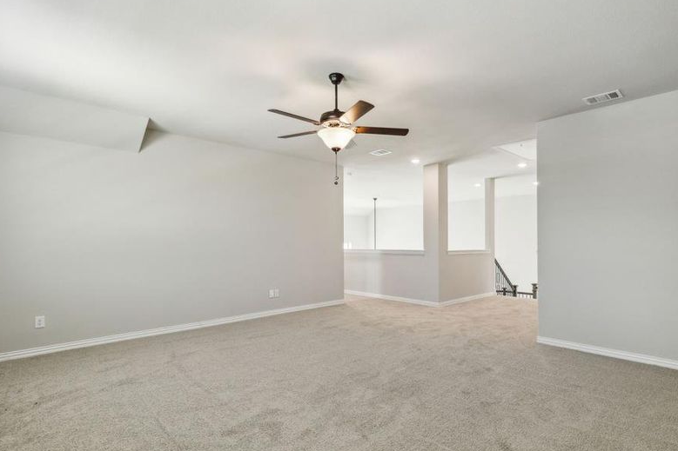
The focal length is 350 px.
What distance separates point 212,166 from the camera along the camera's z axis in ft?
16.4

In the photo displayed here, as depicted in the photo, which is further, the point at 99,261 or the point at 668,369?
the point at 99,261

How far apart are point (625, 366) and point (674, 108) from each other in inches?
96.7

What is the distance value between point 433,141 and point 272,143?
7.54 ft

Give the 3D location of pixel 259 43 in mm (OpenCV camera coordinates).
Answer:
(-567, -1313, 2553)

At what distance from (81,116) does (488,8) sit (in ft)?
12.9

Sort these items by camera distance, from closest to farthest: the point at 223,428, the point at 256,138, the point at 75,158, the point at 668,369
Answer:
1. the point at 223,428
2. the point at 668,369
3. the point at 75,158
4. the point at 256,138

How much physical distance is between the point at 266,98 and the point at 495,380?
3307 mm

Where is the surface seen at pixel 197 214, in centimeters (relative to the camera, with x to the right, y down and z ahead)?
(-194, -15, 482)

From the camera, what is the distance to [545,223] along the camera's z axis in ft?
13.1

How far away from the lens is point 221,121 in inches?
164

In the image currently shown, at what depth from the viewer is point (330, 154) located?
224 inches

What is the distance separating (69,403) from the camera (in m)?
2.48

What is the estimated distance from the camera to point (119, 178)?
14.0 ft

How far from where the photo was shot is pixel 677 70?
2.85 meters

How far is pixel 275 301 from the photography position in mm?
5503

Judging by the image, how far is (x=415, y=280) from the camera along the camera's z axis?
21.4ft

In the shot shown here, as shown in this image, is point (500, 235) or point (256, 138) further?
point (500, 235)

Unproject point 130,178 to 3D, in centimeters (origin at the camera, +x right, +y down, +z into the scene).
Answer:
(-255, -57, 433)

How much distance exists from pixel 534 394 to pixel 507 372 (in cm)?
45

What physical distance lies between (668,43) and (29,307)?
20.0 ft

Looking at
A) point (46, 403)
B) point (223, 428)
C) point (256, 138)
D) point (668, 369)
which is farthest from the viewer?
point (256, 138)

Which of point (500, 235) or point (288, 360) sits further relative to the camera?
point (500, 235)
